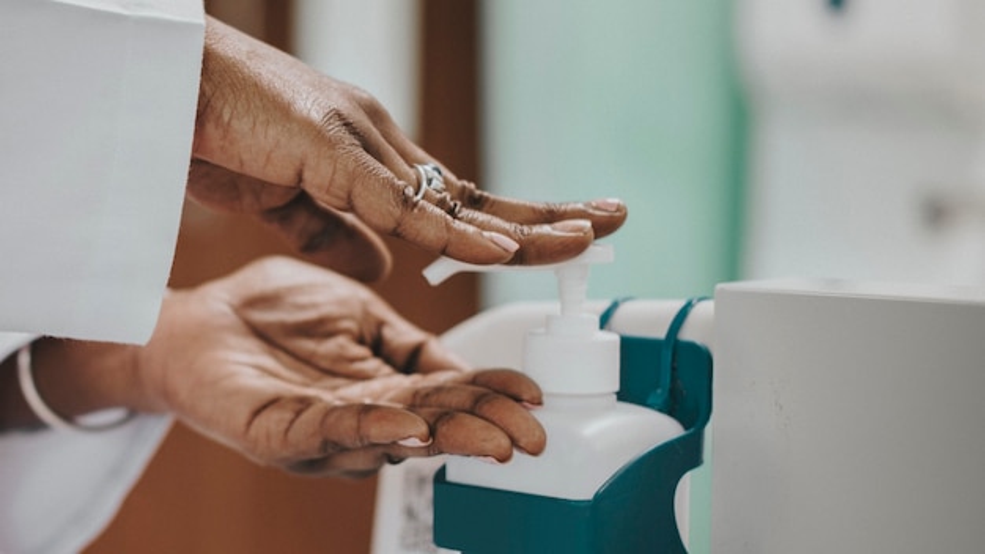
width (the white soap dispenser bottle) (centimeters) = 8.6
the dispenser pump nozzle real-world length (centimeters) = 7.9
